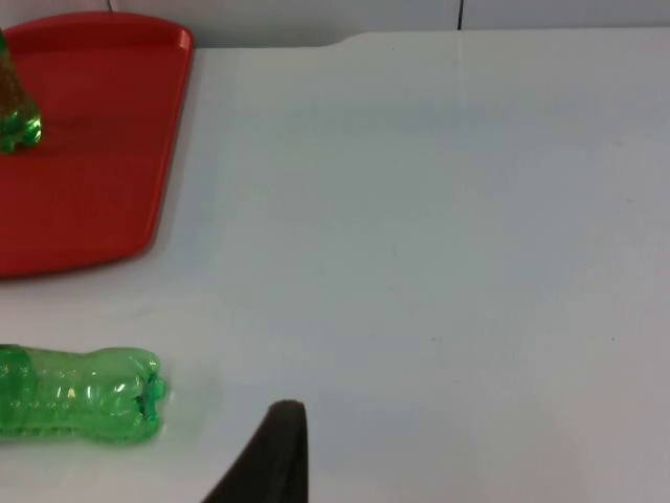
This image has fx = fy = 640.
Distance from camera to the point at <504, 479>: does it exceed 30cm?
yes

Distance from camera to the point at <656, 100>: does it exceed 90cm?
no

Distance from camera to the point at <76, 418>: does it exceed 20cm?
yes

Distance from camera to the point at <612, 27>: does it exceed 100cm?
no

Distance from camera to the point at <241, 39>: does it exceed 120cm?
no

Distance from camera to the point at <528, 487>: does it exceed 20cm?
yes

